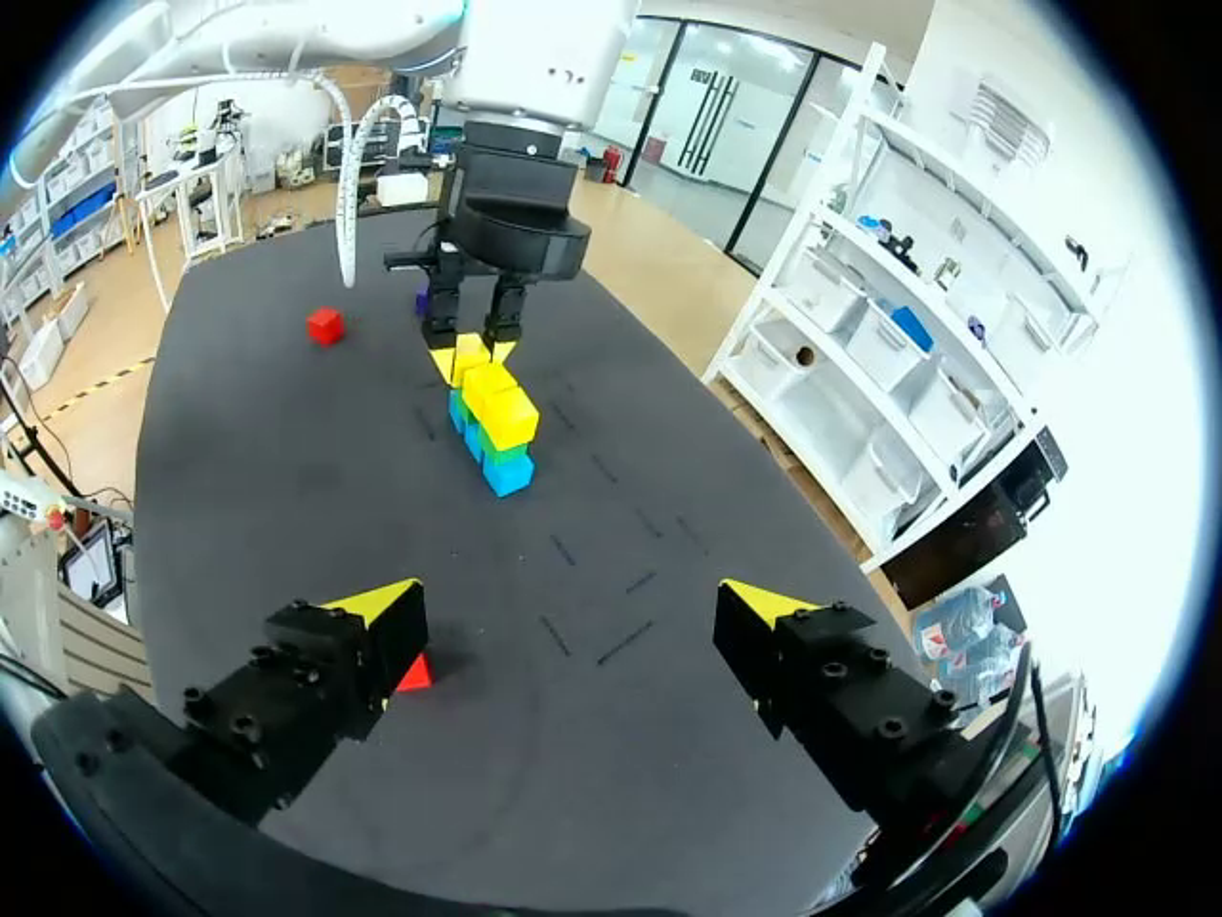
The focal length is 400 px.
To stop the red cube @ column 325, row 323 from being pushed sideways into the yellow cube @ column 510, row 419, which side of the red cube @ column 325, row 323 should a stopper go on, right or left, as the camera sees it?
Right.

Which way should the wrist camera pan, right or left, to bring the red cube @ column 325, row 323 to the middle of the image?
Left.

